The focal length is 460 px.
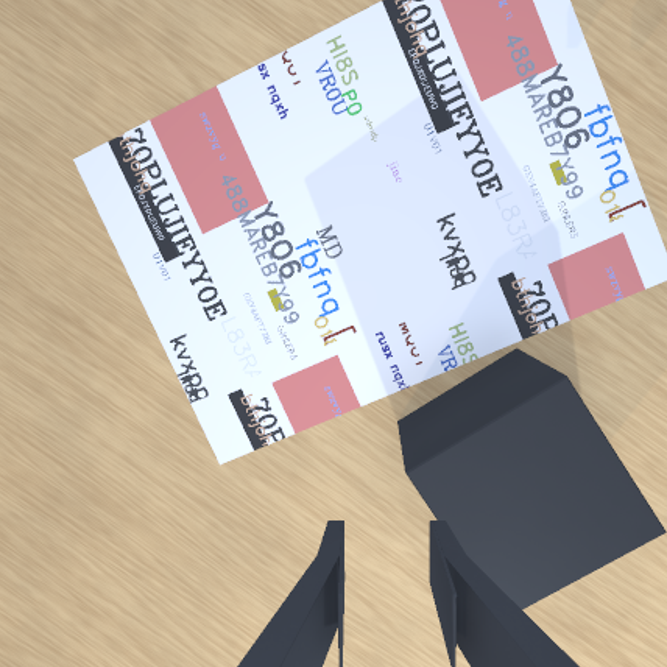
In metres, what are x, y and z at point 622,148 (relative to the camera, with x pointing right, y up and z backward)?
(0.163, 0.104, -0.251)

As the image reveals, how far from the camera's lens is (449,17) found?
0.249 m

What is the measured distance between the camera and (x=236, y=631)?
315mm

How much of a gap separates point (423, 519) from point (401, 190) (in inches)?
8.03

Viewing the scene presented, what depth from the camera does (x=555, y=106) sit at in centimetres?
25.1

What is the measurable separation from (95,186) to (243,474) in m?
0.202

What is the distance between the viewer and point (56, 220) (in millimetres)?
286

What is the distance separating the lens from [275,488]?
0.298 meters

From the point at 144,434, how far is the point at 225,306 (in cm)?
10.0

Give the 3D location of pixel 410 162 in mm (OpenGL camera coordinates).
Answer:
(45, 99, -262)

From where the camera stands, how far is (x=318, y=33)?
257 mm

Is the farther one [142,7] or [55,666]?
[55,666]

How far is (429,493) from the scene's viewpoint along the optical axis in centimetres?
21.2

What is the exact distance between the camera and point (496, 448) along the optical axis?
0.678 ft

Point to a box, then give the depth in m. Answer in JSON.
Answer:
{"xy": [525, 477], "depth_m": 0.207}

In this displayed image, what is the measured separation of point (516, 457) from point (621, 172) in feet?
0.570
